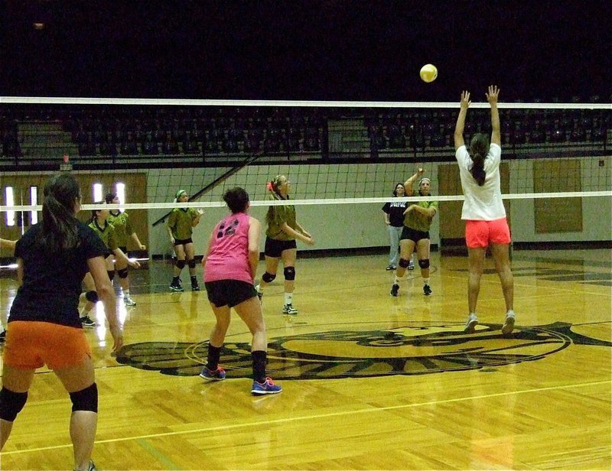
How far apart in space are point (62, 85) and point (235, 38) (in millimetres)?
4830

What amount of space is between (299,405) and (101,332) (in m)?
4.42

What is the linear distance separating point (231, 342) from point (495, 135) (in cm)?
328

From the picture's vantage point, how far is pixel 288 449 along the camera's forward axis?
15.0 feet

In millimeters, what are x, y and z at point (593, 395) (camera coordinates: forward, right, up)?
(5660, 1949, -1087)

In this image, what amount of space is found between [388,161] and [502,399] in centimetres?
1708

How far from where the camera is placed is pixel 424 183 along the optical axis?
1231cm

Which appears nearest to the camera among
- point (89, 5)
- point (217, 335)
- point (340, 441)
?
point (340, 441)

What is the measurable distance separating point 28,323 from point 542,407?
3.28 meters

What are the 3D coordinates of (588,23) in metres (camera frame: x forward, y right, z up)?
(21.66, 7.34, 5.51)

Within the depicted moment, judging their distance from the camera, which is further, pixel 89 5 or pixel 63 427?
pixel 89 5

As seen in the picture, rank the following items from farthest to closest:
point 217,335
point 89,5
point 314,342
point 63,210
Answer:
point 89,5, point 314,342, point 217,335, point 63,210

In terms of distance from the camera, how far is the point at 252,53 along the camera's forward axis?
23.4 m

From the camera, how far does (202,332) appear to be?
911 cm

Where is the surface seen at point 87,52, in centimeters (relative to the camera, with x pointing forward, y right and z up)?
(2284, -598, 502)

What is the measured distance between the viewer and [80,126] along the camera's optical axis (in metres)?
21.3

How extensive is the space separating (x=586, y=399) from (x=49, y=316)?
3.58m

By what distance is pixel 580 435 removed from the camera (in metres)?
4.68

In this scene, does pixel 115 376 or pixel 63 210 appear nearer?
pixel 63 210

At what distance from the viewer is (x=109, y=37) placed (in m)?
21.8

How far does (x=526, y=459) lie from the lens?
4.27 m

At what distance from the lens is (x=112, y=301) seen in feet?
13.0

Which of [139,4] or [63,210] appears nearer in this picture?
[63,210]
